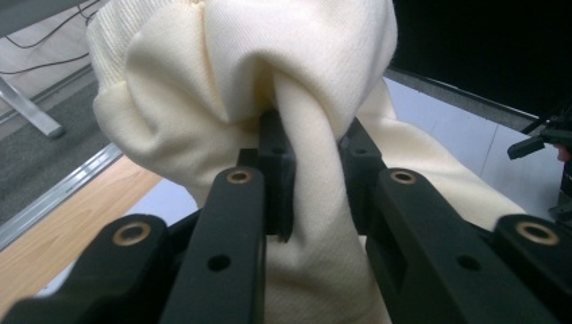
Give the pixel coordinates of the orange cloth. no orange cloth visible
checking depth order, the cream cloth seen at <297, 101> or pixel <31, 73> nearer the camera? the cream cloth seen at <297, 101>
